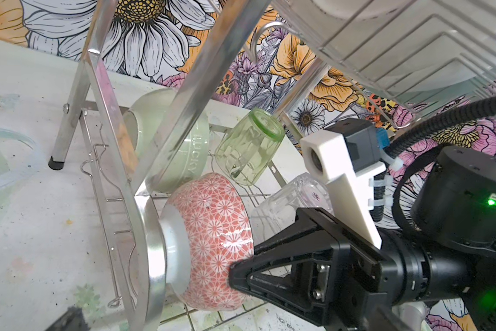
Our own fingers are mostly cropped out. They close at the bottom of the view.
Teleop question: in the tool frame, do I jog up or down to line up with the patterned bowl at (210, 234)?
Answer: You'd move down.
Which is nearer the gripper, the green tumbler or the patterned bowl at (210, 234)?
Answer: My pick is the patterned bowl.
